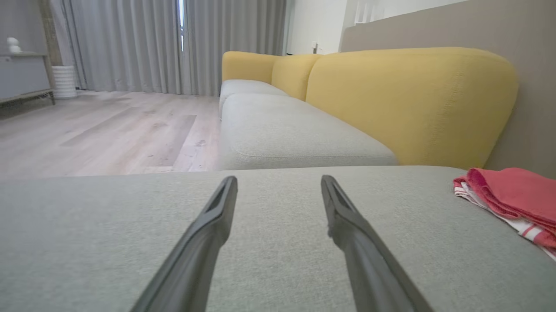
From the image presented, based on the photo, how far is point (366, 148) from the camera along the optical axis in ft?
2.125

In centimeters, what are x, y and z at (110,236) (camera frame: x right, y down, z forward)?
(-16.7, 7.2, 20.7)

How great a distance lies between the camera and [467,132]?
0.615 m

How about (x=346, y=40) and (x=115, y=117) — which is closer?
(x=346, y=40)

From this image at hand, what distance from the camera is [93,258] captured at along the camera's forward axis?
181 millimetres

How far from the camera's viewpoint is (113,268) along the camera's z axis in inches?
6.94

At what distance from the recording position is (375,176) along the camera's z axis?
0.401 metres

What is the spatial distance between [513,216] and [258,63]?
2.597m

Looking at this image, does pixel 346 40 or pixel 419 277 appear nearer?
pixel 419 277

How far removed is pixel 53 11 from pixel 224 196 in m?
3.903

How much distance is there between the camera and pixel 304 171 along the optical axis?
16.15 inches

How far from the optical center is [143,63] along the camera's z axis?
9.684 ft

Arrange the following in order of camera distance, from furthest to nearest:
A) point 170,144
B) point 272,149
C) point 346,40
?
1. point 346,40
2. point 170,144
3. point 272,149

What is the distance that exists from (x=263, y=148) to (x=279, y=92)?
1.365 meters

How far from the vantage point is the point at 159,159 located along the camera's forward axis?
1.200m

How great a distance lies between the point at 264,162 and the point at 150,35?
336.4 centimetres

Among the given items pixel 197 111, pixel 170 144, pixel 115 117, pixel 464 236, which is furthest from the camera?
pixel 197 111

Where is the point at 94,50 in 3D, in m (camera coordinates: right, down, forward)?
(-2.489, -1.548, 2.740)

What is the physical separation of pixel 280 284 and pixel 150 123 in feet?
6.449

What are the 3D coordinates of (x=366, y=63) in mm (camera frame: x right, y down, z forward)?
(388, -451, 921)

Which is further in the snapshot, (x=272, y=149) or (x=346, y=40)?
(x=346, y=40)

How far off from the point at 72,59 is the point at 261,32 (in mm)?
2623

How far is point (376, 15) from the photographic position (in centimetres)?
156.1
